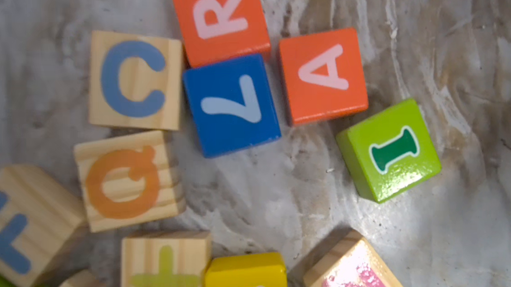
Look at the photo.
(1) Measure the width of the blue block at (228, 90) from the image. (in inches)
Solution: 1.1
(2) Estimate depth: the blue block at (228, 90). (in inches)
Solution: 4.3
